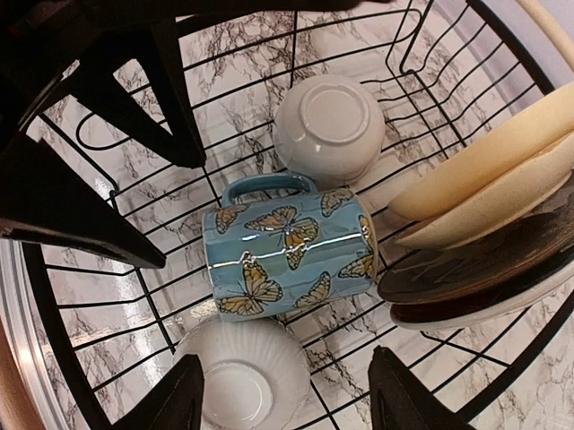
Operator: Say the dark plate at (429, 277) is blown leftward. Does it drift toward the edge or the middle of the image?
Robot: The middle
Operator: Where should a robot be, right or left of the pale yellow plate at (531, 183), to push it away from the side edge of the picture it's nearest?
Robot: Right
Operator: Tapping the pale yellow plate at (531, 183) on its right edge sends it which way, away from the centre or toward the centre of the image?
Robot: Toward the centre
